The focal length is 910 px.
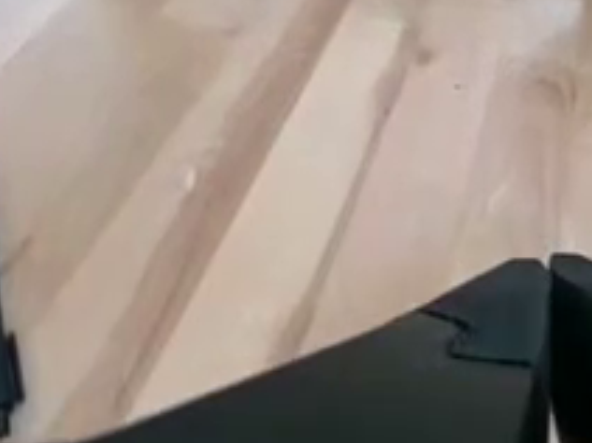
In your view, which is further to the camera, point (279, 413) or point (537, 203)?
point (537, 203)

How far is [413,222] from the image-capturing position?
0.41 metres

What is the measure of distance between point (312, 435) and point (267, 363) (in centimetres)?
30.5

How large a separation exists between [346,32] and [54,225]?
0.20 metres

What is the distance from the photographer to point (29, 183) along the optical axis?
410mm

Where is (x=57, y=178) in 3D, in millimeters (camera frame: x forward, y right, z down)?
(413, -100, -20)

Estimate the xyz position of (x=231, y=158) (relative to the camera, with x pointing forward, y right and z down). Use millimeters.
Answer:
(429, -28, -30)

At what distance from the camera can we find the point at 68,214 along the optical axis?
39.9 cm

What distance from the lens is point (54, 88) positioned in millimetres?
455

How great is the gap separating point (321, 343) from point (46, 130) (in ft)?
0.55

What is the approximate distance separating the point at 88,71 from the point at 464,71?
195 millimetres

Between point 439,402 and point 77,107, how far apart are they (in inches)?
16.14

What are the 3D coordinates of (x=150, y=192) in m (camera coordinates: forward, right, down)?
(0.411, -0.061, -0.014)

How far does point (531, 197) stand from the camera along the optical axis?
425 mm

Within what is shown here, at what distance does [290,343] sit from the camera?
36.0 cm

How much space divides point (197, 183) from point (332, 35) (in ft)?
0.46

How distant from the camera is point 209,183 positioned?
1.367 feet

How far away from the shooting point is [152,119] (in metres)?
0.44

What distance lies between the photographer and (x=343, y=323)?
1.207 feet
